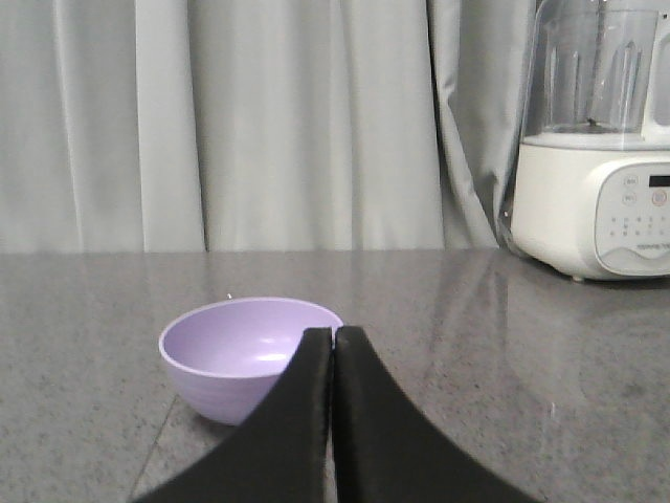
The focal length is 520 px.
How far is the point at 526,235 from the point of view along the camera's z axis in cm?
74.0

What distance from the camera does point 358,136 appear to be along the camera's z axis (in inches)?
32.37

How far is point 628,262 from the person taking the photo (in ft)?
2.093

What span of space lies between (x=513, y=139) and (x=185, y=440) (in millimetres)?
665

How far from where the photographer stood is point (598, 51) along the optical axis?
0.725 metres

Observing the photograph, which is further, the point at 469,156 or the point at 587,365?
the point at 469,156

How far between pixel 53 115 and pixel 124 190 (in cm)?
14.7

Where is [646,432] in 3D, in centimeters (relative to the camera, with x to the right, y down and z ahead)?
(21.7, 13.8, 36.8)

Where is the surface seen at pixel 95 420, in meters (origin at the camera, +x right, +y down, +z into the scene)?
(-0.173, 0.134, 0.381)

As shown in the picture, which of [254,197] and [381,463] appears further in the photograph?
[254,197]

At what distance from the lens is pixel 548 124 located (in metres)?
0.766

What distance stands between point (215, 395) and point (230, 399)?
0.034 feet

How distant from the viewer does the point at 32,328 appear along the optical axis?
544mm

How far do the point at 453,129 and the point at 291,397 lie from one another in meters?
0.764

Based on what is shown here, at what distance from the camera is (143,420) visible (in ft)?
1.248

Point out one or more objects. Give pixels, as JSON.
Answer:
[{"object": "clear jug", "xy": [592, 68]}]

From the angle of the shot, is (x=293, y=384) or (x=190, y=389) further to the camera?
(x=190, y=389)

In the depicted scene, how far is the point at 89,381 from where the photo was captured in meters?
0.435
